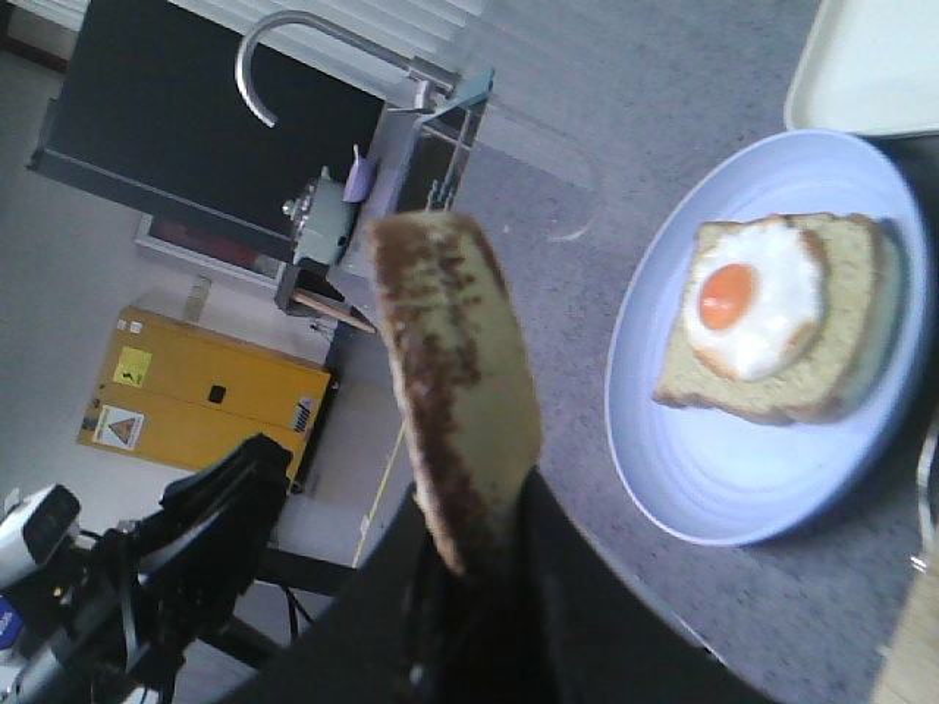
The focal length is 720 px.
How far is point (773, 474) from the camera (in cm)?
36.0
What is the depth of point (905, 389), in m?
0.287
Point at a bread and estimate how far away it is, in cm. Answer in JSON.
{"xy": [464, 385], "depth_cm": 9.2}
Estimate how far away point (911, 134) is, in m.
0.346
